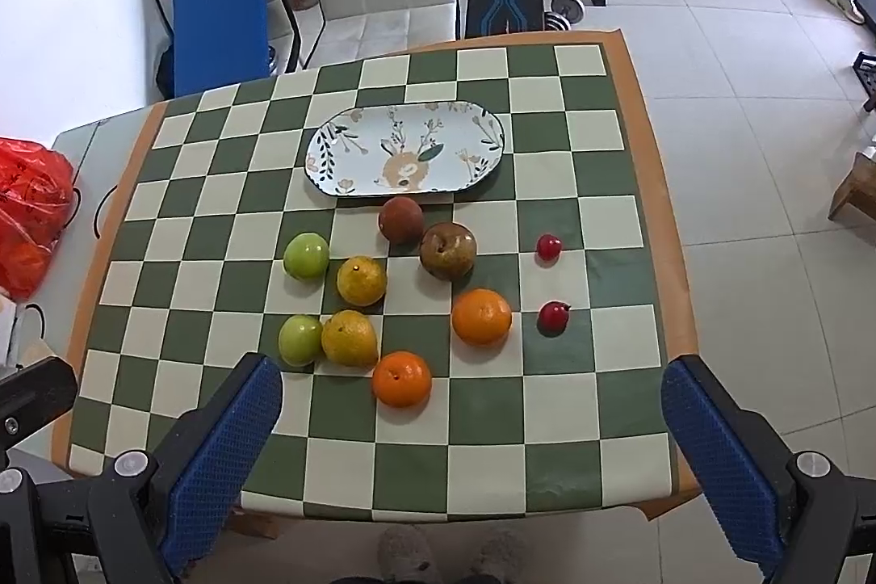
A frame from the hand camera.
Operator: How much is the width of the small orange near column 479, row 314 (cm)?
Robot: Best guess: 6.5 cm.
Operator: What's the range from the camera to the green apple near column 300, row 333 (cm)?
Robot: Somewhere near 52.7 cm.
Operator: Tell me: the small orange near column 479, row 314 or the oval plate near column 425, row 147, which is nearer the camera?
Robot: That would be the small orange.
